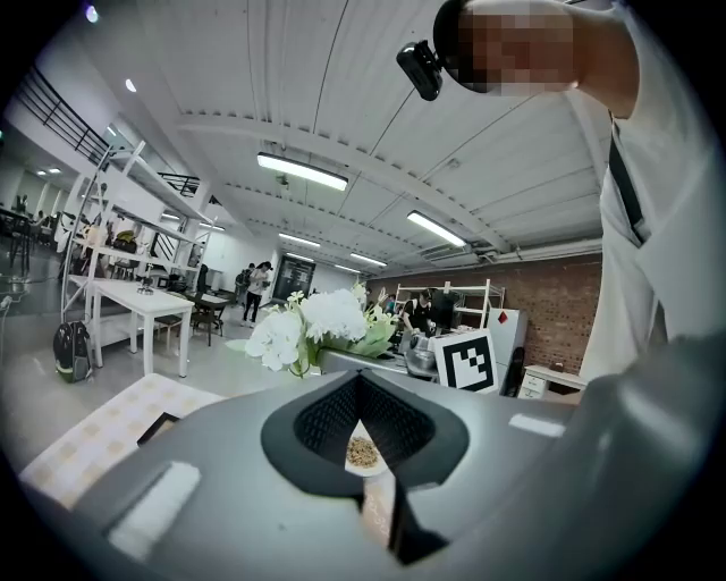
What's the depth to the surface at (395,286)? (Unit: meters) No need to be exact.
5.62 m
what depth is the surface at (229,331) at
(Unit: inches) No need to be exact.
111 in
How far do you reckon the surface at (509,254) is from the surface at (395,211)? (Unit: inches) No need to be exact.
93 in
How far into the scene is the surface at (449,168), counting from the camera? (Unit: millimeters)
1719 mm
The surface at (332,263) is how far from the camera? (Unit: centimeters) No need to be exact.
525 cm
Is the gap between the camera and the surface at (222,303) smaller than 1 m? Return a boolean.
False
